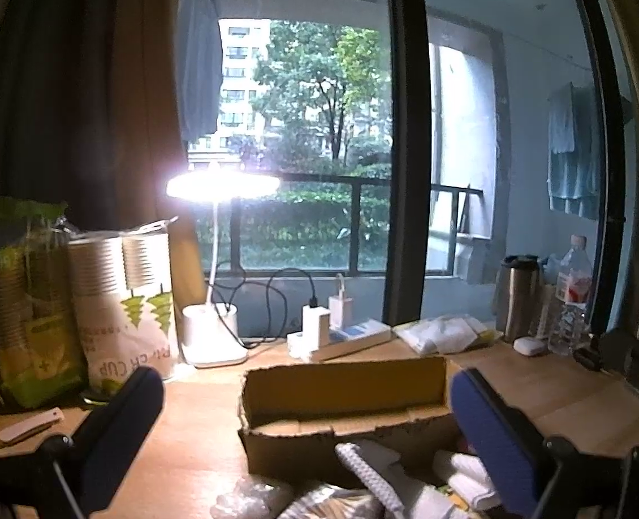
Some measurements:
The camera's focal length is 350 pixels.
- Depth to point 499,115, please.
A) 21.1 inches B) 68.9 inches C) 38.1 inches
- B
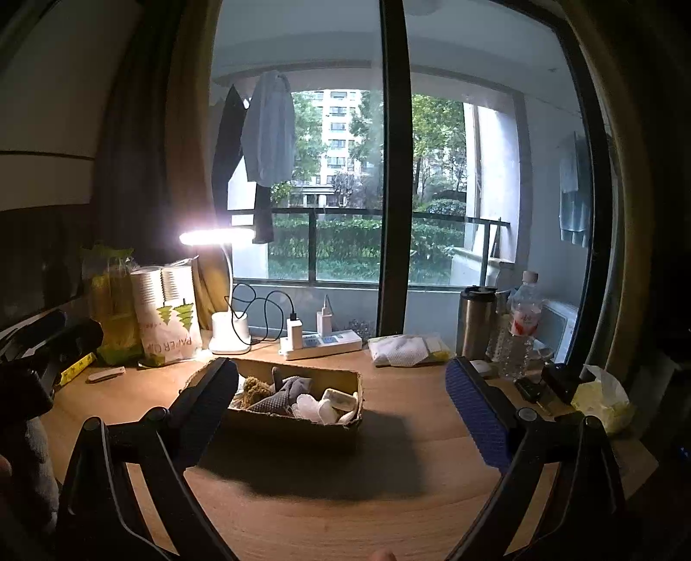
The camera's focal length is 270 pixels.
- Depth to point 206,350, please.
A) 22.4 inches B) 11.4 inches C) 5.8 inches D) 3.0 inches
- A
